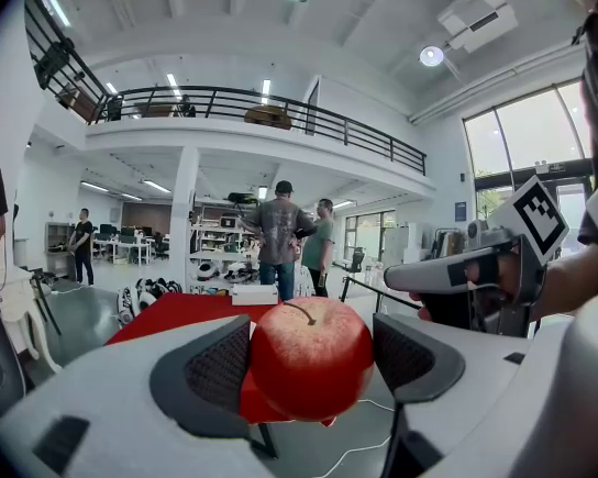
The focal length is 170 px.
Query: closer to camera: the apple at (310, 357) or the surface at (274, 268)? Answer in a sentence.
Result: Of the surface at (274, 268) and the apple at (310, 357), the one nearer the lens is the apple at (310, 357).
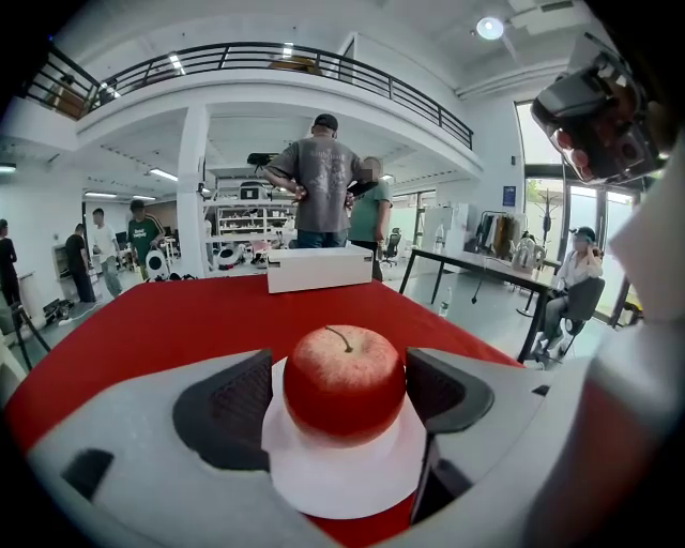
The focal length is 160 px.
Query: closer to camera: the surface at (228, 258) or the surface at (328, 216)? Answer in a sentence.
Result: Of the surface at (328, 216) and the surface at (228, 258), the one nearer the lens is the surface at (328, 216).
